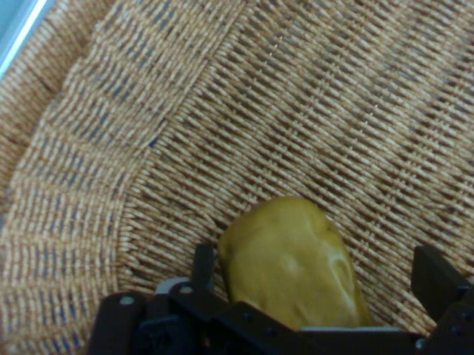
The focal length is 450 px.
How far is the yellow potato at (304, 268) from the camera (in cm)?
17.9
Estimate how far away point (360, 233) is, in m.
0.222
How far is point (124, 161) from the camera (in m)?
0.240
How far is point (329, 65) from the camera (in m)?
0.242
